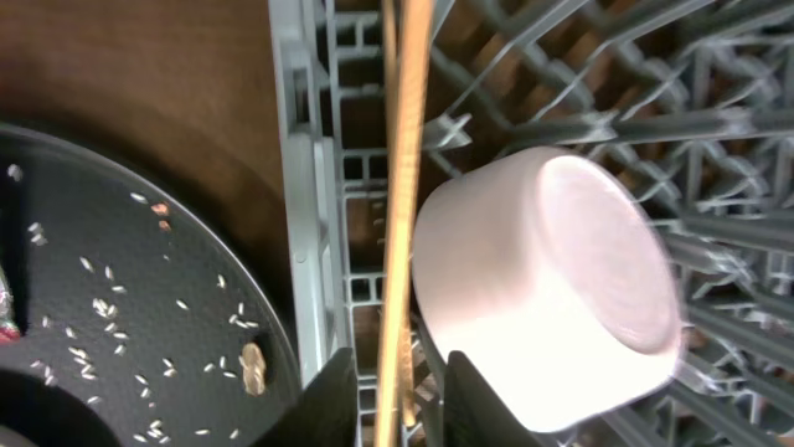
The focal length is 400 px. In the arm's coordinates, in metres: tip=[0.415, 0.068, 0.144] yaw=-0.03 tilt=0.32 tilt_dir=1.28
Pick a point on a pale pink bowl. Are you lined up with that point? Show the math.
Pale pink bowl: at (544, 283)
Where the gripper would land: (373, 254)
Offset right in the image ≈ 0.051 m
Offset up in the image ≈ 0.012 m (measured in the arm's xy plane; from this camera angle, the point appears below the landing spot)
Image right, in the arm's axes = (cos(yaw), sin(yaw)) = (cos(-0.03), sin(-0.03)) = (1.000, -0.030)
Image up, in the arm's axes = (-sin(yaw), cos(yaw)) = (0.030, 1.000)
Move = offset right × image right + offset up × image up = 0.051 × (1.000, -0.030) + 0.012 × (0.030, 1.000) = (0.051, 0.010) m
New position = tip + move = (0.415, 0.068) + (0.051, 0.010) = (0.466, 0.078) m
Distance to move = √(0.051² + 0.010²) = 0.052 m
Lined up (within 0.02 m)? 0.052 ≥ 0.02, so no
